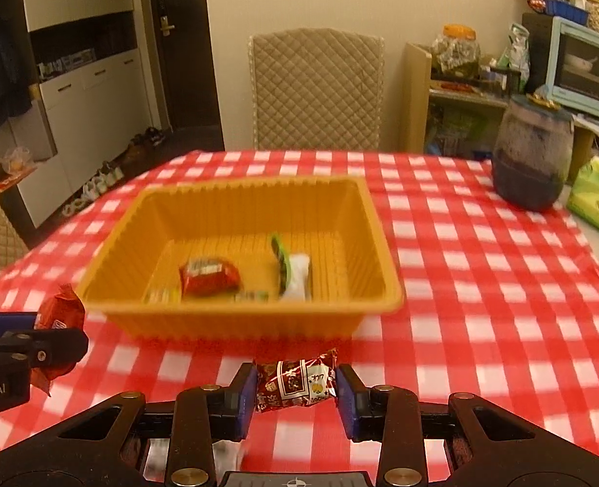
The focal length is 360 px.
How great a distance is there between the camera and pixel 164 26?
8.584 feet

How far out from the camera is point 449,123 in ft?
4.200

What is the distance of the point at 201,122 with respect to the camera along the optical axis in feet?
10.384

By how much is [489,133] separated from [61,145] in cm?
239.0

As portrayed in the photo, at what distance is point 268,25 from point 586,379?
141.0 centimetres

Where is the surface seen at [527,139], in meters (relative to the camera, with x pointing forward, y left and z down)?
(0.433, -0.325, -0.159)

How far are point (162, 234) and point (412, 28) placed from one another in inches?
47.10

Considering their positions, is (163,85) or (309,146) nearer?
(309,146)

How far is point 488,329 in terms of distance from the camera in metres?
0.308

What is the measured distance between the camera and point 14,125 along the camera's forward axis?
1.724 metres

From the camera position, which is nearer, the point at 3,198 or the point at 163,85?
the point at 3,198

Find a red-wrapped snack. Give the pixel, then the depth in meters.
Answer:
[209, 279], 0.342 meters

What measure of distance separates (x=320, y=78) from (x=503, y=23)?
0.761 m

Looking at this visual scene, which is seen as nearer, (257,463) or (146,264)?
(257,463)

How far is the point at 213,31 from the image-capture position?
123.8 centimetres

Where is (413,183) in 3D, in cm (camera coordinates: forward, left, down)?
(54.1, -17.5, -9.5)

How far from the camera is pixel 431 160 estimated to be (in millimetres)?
615

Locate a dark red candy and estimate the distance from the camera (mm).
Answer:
(297, 382), 134 mm

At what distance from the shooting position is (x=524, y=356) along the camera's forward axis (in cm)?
27.8

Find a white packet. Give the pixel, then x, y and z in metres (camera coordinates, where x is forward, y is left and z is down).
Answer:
[299,275], at (0.361, 0.000, 0.031)
